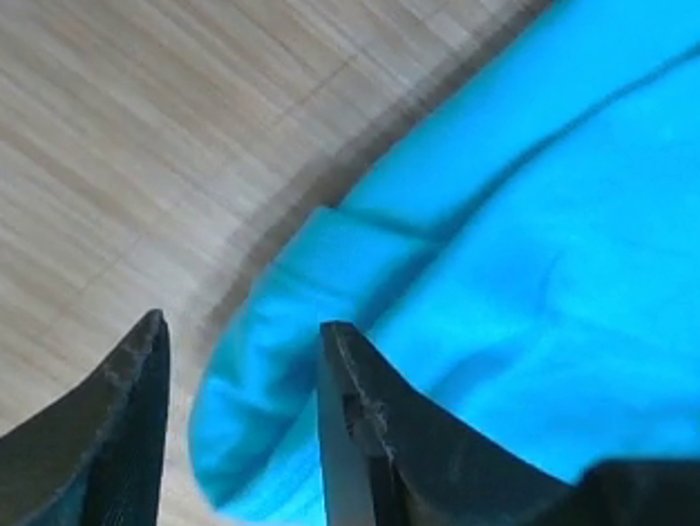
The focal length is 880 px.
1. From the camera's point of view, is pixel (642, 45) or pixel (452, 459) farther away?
It's pixel (642, 45).
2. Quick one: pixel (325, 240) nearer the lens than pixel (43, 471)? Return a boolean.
False
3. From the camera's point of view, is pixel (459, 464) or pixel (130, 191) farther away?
Pixel (130, 191) lies farther out.
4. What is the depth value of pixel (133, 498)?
3.9 in, roughly.
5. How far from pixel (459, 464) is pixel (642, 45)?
5.0 in
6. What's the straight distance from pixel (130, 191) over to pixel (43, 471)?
My estimate is 4.6 in.
